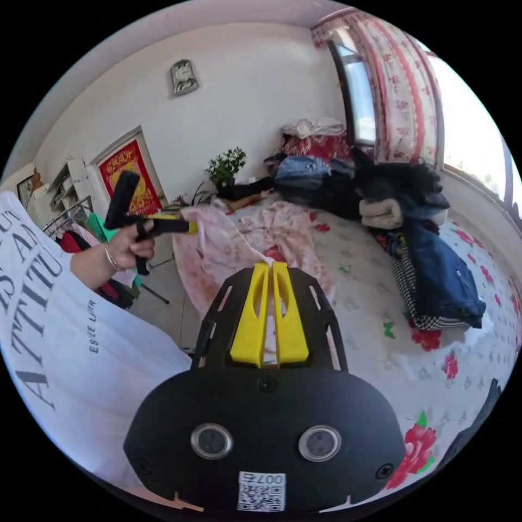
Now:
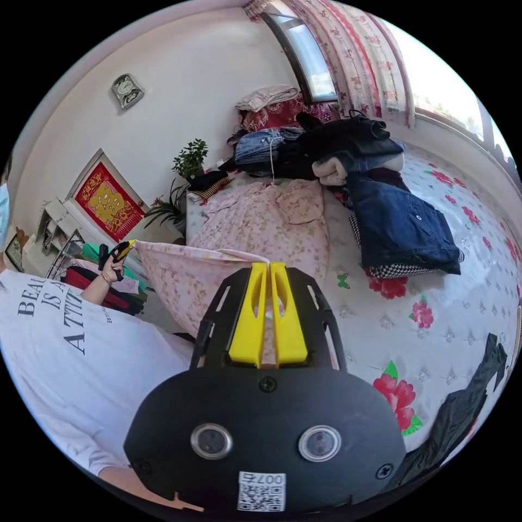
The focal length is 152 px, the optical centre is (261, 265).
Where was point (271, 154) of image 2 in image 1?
[314, 182]
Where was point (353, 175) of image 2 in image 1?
[411, 221]
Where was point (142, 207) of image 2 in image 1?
[161, 200]
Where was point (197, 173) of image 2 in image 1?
[228, 182]
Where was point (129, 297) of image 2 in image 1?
[121, 289]
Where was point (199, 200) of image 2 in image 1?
[225, 209]
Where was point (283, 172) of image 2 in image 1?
[321, 203]
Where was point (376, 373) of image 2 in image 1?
[410, 424]
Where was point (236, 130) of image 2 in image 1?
[275, 153]
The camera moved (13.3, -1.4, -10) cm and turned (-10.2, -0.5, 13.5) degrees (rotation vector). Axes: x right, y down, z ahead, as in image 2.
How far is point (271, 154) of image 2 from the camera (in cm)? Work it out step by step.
Same point in image 1: (314, 182)
Lens distortion: too large to triangulate
Depth ≈ 83.3 cm
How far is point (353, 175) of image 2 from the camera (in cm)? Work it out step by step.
Same point in image 1: (411, 221)
Lens distortion: too large to triangulate
Depth ≈ 39.9 cm
